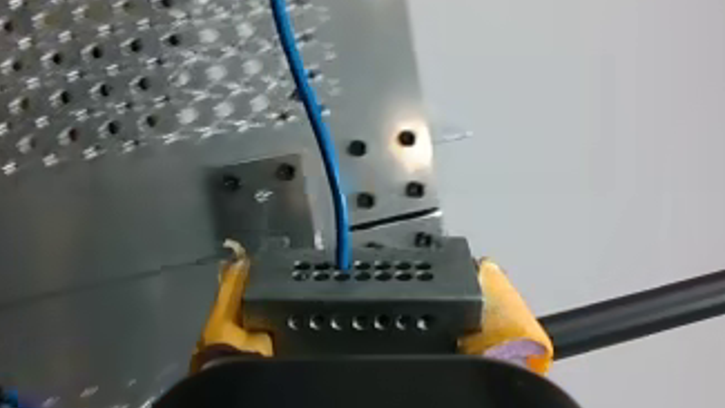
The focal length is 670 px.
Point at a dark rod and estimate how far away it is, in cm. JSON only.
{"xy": [679, 299], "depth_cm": 46.4}
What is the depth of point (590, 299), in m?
0.463
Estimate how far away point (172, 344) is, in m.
0.369
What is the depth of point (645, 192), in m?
0.461
